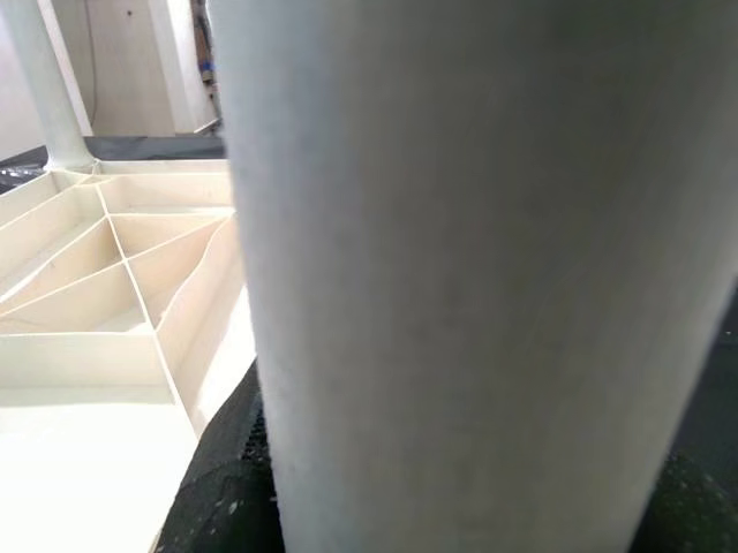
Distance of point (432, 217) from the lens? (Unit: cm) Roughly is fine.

4

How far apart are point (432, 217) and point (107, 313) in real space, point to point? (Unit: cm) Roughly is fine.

28

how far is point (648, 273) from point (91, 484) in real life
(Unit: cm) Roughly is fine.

22

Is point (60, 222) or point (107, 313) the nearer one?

point (107, 313)

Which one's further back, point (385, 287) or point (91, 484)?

point (91, 484)

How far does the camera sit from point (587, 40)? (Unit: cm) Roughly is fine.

3

